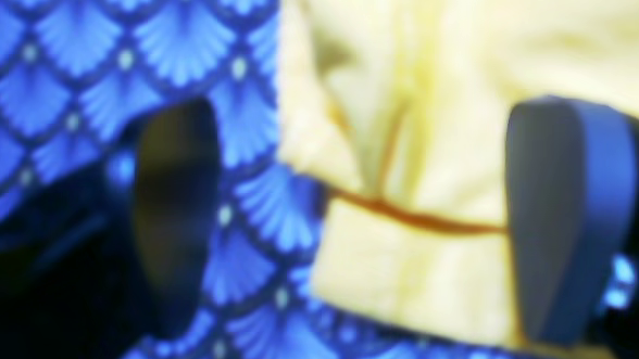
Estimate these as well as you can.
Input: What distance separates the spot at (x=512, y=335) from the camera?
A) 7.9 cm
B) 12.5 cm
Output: B
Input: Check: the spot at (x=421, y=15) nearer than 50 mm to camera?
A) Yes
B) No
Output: B
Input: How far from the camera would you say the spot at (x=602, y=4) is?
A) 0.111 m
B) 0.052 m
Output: A
